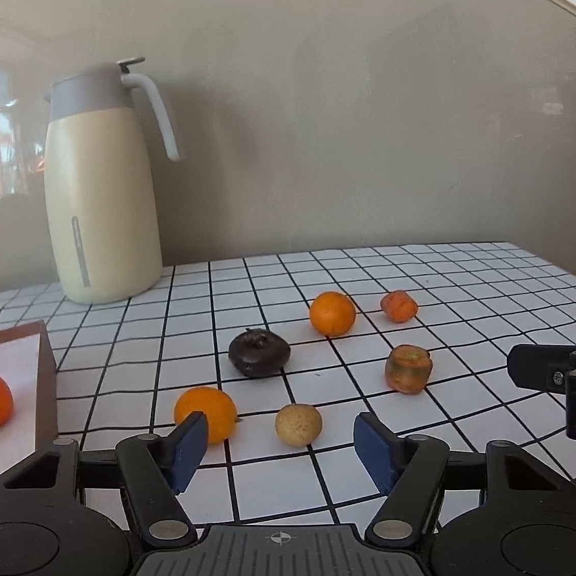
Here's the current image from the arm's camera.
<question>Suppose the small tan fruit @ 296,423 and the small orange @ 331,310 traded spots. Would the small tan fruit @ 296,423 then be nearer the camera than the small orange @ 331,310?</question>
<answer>No.</answer>
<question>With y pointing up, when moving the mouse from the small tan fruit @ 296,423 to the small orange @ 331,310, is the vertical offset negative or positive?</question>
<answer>Positive.</answer>
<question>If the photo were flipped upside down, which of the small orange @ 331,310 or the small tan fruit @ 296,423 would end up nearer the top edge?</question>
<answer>The small tan fruit.</answer>
